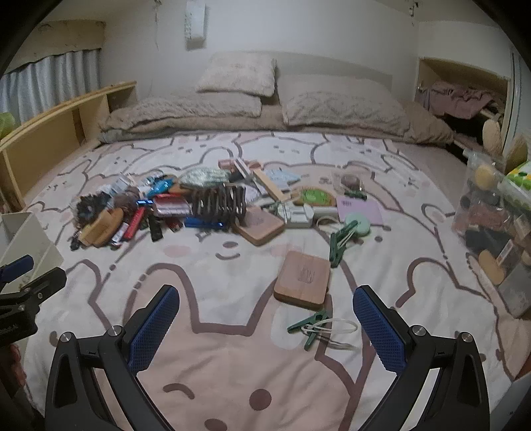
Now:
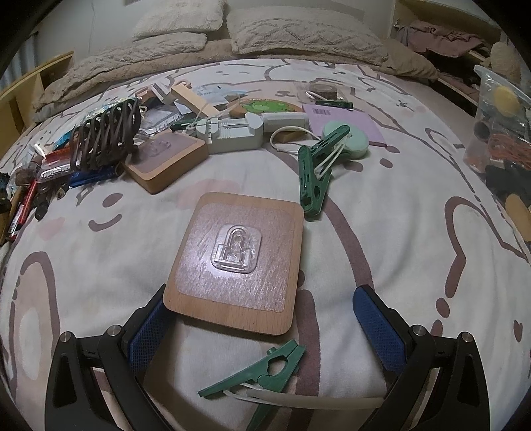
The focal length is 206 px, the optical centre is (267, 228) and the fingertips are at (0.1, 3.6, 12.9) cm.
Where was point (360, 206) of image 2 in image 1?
[357, 262]
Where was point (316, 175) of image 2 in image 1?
[337, 247]
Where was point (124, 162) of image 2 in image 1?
[235, 224]
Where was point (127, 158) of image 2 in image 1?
[236, 221]
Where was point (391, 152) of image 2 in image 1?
[384, 230]
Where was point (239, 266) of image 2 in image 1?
[306, 280]
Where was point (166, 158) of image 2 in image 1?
[264, 228]
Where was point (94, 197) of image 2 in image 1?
[214, 239]
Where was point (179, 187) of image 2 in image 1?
[271, 245]
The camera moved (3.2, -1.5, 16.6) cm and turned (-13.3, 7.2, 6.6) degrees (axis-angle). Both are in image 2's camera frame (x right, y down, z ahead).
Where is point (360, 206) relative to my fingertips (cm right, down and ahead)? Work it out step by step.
Same point in image 1: (357, 262)
Lens distortion: too large to triangulate
Depth by eye ≈ 13.5 cm
Right of the camera ≈ 6.6 cm
Down from the camera ≈ -1.6 cm
Offset = (right, down, depth) - fingertips = (6.6, -1.6, 13.5) - (0.1, 3.6, 12.9) = (6.5, -5.2, 0.6) cm
If I closed now, would that point be between the fingertips? no
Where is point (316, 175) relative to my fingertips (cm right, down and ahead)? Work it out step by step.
Same point in image 1: (337, 247)
Lens distortion: too large to triangulate
Depth by eye ≈ 13.9 cm
Right of the camera ≈ 3.4 cm
Down from the camera ≈ -3.8 cm
Offset = (right, down, depth) - fingertips = (3.4, -3.8, 13.9) - (0.1, 3.6, 12.9) = (3.3, -7.4, 1.0) cm
If I closed now, would that point be between the fingertips? no
